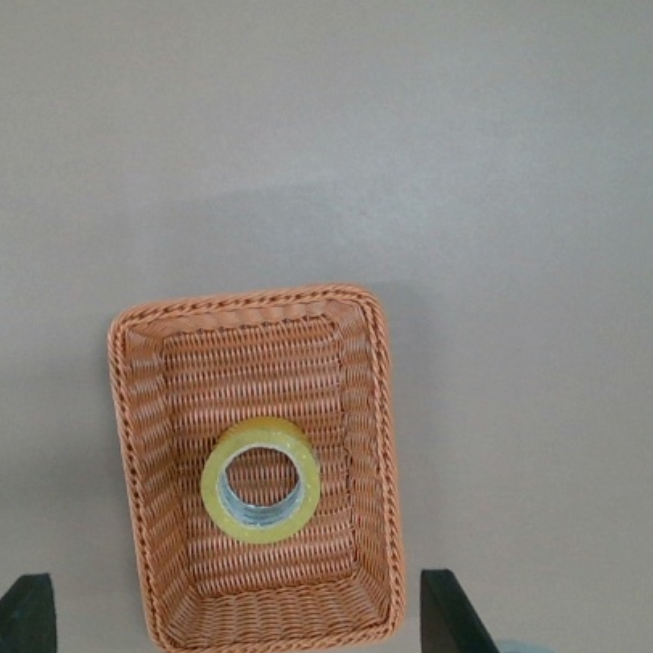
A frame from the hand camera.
Quick one: the basket at pixel <201, 365> wider than 11 cm?
(a) Yes (b) No
=> (a)
left or right: which way should the basket at pixel <201, 365> move to be centred horizontally in the shot?
(a) left (b) right
=> (b)
